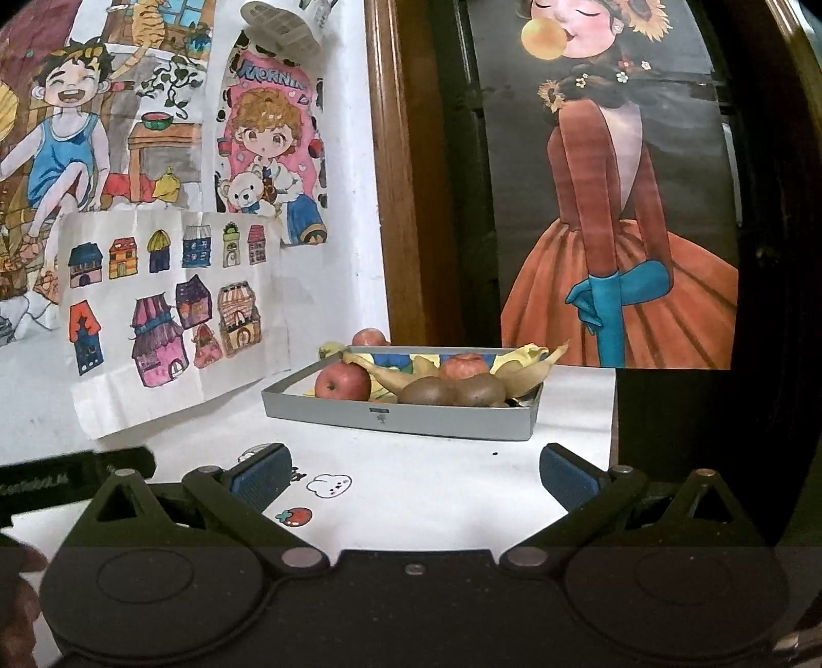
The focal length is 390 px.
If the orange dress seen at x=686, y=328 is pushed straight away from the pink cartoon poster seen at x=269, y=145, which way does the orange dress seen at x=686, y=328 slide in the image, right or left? right
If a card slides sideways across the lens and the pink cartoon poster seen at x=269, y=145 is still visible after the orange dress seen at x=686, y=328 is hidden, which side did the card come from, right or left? right
